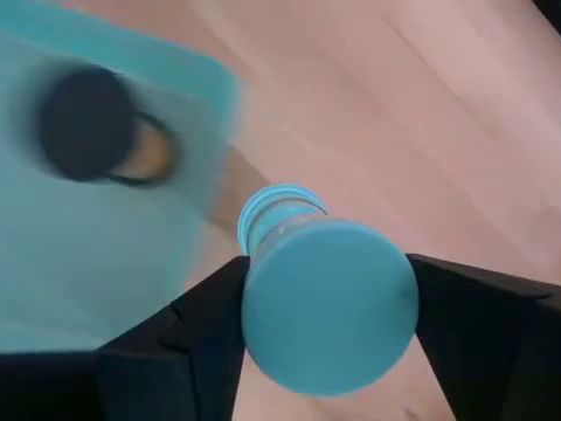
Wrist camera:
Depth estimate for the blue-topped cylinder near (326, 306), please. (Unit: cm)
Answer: 8.5 centimeters from the camera.
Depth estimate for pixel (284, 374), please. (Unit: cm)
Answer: 8.7 centimeters from the camera.
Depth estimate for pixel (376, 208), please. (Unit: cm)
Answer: 27.5 centimeters from the camera.
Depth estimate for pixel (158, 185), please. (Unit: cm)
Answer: 25.2 centimeters from the camera.
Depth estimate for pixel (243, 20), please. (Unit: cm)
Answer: 25.6 centimeters from the camera.
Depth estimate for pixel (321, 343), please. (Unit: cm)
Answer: 8.6 centimeters from the camera.
